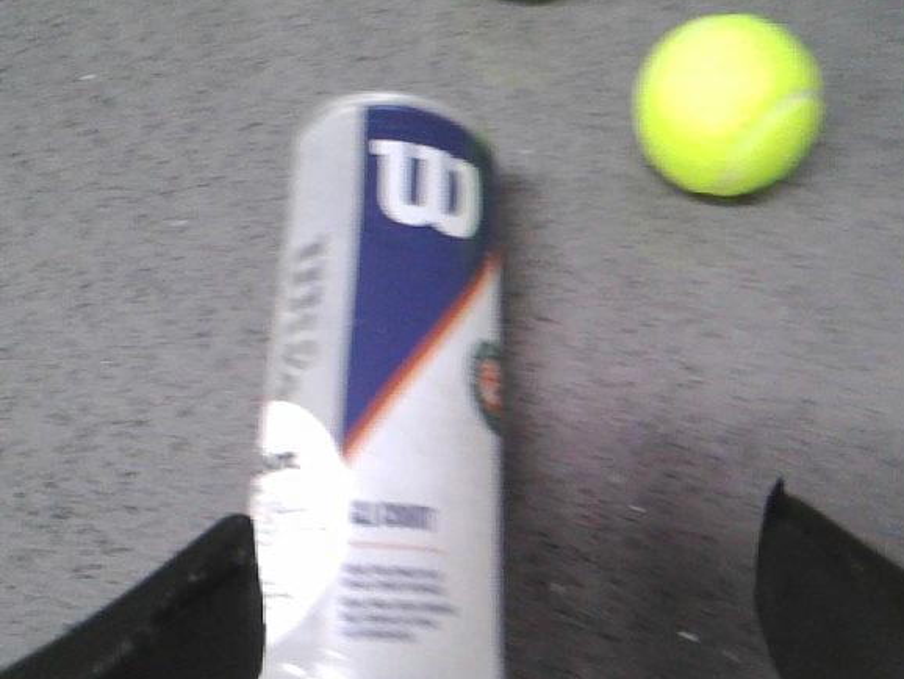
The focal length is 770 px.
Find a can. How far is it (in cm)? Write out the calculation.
Pixel: (393, 448)
Edges: (260, 417), (495, 424)
Size in pixels = sqrt((495 - 260)^2 + (424 - 417)^2) = 235 px
Real size ≈ 7.1 cm
Distance = focal length * real size / size in pixels = 770 * 7.1 / 235 = 23.3 cm
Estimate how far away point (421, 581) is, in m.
0.205
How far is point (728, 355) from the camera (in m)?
0.302
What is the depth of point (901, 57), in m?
0.364
